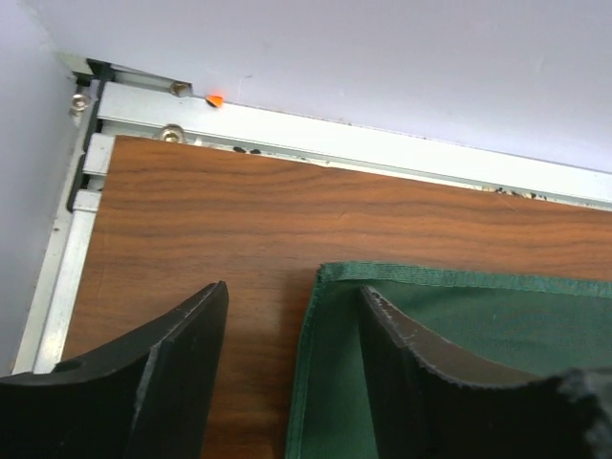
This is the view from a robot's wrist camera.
Do you think the point at [157, 220] or the point at [161, 85] is closer to the camera?
the point at [157, 220]
depth of the point at [94, 92]
No need to be exact.
roughly 7 in
nearer the camera? the point at [147, 407] or the point at [125, 251]
the point at [147, 407]
